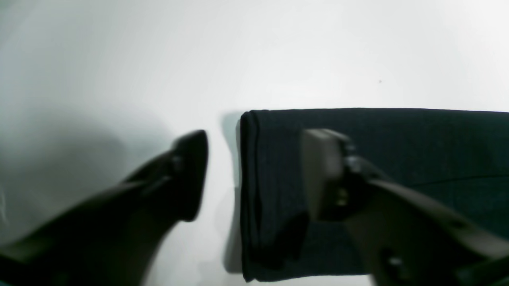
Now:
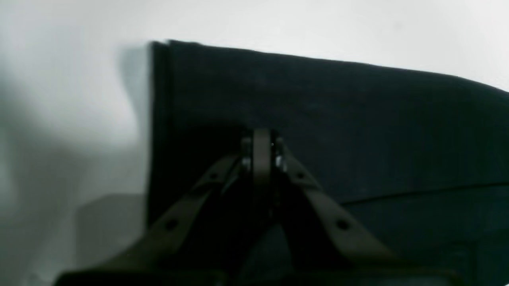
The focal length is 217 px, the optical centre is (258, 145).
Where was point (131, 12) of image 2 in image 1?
[223, 93]
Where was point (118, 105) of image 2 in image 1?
[219, 146]
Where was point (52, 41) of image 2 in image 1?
[182, 114]
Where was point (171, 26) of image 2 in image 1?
[244, 99]
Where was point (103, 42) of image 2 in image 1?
[209, 111]
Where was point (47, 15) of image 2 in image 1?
[179, 100]
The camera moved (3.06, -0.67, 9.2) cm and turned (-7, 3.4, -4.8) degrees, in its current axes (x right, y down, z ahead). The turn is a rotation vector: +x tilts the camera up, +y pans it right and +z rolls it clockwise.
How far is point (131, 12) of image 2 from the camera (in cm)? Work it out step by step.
Match in image 1: (223, 93)
Lens distortion: small
With the camera's turn undone = (223, 93) rotated by (7, -3.4, 4.8) degrees = (214, 60)
Shift in x = 214 - 131 = 83 px
Pixels from centre = 214 - 258 = -44 px
Depth = (focal length * move right - pixels from centre * move ahead) / shift = (217 * 3.06 - (-44) * 9.2) / 83 = (664.02 - (-404.8)) / 83 = 1068.82 / 83 = 12.9 cm
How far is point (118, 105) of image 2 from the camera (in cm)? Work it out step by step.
Match in image 1: (219, 146)
Lens distortion: small
With the camera's turn undone = (219, 146) rotated by (7, -3.4, 4.8) degrees = (206, 115)
Shift in x = 206 - 118 = 88 px
Pixels from centre = 206 - 258 = -52 px
Depth = (focal length * move right - pixels from centre * move ahead) / shift = (217 * 3.06 - (-52) * 9.2) / 88 = (664.02 - (-478.4)) / 88 = 1142.42 / 88 = 13.0 cm
